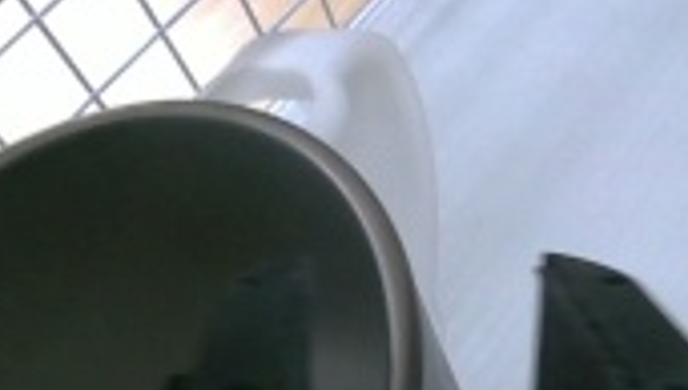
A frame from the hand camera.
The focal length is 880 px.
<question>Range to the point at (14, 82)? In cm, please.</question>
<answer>33.9 centimeters</answer>
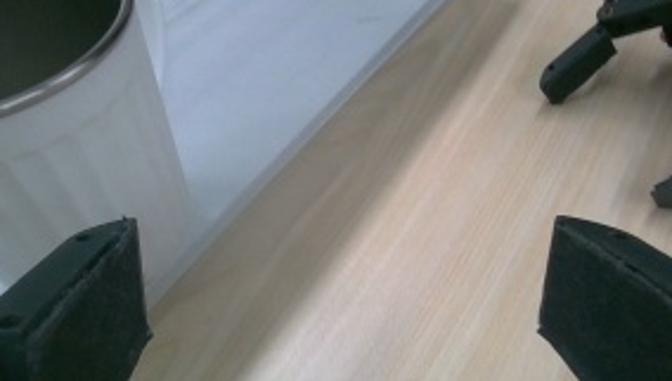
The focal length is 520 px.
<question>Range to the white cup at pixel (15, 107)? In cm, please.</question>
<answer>11.2 centimeters</answer>
